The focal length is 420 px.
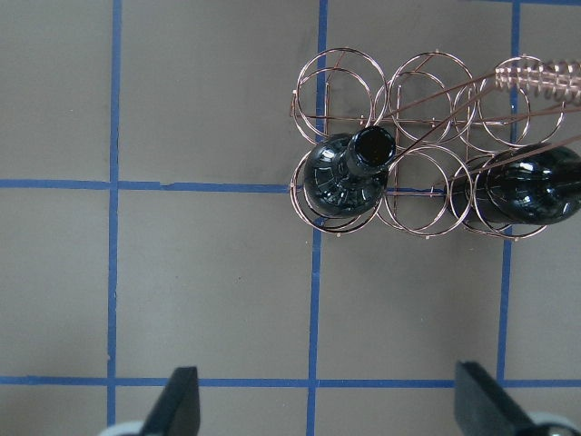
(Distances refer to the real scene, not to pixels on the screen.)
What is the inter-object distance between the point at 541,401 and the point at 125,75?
655mm

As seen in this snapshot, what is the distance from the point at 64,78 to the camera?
491 mm

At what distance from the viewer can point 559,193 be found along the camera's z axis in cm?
33.4

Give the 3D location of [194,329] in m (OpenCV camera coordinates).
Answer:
(-0.123, 0.139, 0.511)

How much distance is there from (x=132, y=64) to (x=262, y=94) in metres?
0.16

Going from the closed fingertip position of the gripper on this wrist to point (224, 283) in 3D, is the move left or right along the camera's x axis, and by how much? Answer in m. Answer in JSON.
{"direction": "left", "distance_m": 0.097}

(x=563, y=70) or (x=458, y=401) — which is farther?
(x=563, y=70)

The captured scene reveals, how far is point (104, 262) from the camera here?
50.3 centimetres

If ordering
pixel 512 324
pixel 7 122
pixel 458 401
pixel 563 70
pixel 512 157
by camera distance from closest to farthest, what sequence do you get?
pixel 458 401, pixel 563 70, pixel 512 157, pixel 7 122, pixel 512 324

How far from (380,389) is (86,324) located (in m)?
0.37

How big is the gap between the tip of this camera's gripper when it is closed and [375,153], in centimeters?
14.2

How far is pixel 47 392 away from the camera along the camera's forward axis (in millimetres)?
507

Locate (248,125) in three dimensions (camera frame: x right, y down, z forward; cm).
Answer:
(-5.7, -10.7, 50.3)

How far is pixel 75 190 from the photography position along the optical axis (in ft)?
1.63

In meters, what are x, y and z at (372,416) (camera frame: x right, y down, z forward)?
(0.097, 0.253, 0.526)

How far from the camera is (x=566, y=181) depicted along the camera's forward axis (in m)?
0.33

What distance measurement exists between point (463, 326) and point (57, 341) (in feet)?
1.64

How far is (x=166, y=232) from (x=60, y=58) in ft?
0.78

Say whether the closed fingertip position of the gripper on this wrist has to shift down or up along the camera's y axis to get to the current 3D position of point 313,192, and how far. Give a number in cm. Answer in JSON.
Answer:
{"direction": "up", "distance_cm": 7.9}

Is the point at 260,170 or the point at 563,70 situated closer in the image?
the point at 563,70

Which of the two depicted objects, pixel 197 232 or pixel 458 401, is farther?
pixel 197 232

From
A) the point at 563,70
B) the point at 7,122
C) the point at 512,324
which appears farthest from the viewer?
the point at 512,324

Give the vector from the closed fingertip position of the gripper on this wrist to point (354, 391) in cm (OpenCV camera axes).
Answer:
(6.3, 16.0, 36.4)

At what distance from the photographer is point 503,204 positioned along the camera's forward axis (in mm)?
371

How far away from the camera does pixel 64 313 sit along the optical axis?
1.652 ft

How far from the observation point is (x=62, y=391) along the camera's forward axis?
50.8cm

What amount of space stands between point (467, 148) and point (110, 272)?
0.46 meters
